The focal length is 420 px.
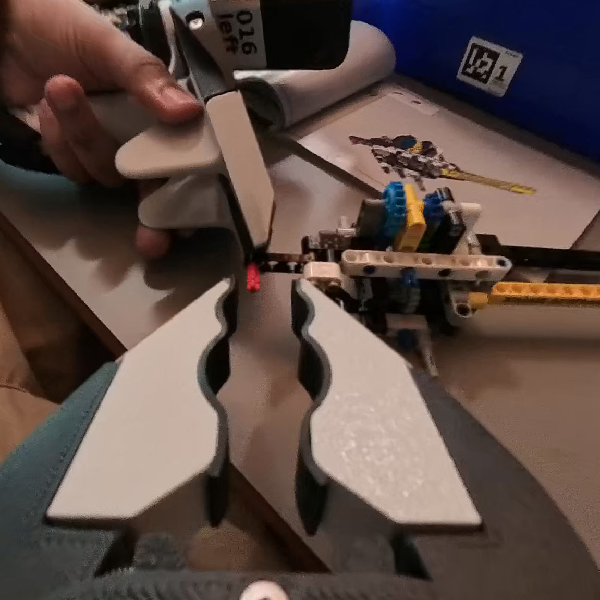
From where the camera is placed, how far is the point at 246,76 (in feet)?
0.946

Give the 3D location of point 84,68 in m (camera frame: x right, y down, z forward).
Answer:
(-0.104, -0.109, 0.198)

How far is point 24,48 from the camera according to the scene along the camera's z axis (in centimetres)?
20.0

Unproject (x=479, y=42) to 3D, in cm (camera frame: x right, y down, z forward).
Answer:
(12.7, -18.5, 32.8)

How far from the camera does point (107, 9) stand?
397 mm

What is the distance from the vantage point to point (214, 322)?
10.6 cm

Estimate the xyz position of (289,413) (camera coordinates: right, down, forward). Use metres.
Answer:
(-0.005, 0.048, 0.172)

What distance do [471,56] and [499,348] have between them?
244mm

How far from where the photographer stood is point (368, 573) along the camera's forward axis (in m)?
0.056

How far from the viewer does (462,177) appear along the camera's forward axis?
11.36 inches

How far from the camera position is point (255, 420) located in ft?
0.550

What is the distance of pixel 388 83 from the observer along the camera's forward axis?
1.176 ft

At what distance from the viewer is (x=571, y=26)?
0.288 meters
